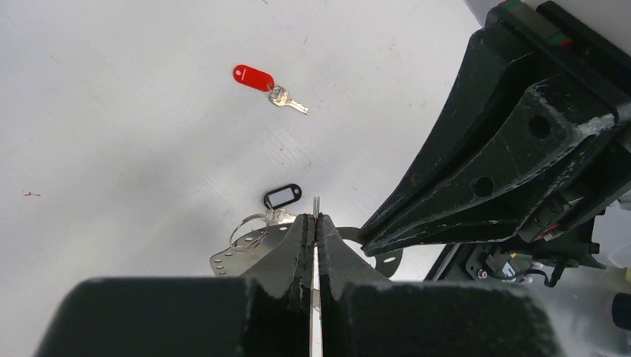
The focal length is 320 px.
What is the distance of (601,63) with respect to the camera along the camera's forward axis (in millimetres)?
97

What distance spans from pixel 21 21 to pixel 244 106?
0.706ft

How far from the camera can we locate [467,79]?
0.396 ft

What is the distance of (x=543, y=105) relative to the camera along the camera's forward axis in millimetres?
95

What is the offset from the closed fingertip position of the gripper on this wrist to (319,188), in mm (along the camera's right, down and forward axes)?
(1, -9, 254)

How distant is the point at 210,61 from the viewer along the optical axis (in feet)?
1.190

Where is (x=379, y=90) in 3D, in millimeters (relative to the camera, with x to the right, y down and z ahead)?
(83, -126, 447)

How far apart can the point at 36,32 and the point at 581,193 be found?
438mm

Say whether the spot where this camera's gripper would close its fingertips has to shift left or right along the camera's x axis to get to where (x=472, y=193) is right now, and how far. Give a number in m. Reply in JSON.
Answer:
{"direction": "right", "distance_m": 0.062}

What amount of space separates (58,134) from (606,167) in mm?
404

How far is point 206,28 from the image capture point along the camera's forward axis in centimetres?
36.3

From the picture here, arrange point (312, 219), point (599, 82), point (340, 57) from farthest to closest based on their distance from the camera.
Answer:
1. point (340, 57)
2. point (312, 219)
3. point (599, 82)

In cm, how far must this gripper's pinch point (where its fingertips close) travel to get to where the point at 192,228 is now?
24.0

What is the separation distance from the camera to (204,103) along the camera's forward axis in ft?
1.172

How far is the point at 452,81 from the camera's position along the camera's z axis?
19.65 inches

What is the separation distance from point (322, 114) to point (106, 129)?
0.779 feet

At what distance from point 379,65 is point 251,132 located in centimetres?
20.6

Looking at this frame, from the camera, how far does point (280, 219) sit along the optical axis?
38.2cm

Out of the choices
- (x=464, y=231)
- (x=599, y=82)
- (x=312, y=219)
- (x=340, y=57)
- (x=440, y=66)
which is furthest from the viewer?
(x=440, y=66)

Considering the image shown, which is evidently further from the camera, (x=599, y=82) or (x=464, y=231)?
(x=464, y=231)

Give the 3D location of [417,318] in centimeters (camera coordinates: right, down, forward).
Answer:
(0.9, 1.3, 3.1)

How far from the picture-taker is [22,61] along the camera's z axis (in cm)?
29.8

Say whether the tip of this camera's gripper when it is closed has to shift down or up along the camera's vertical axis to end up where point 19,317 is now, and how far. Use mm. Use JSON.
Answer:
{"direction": "down", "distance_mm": 104}

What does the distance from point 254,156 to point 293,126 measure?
62 millimetres

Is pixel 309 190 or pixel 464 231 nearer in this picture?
pixel 464 231

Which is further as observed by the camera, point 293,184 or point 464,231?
point 293,184

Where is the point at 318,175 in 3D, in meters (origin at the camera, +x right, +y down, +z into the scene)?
(-0.002, -0.008, 0.404)
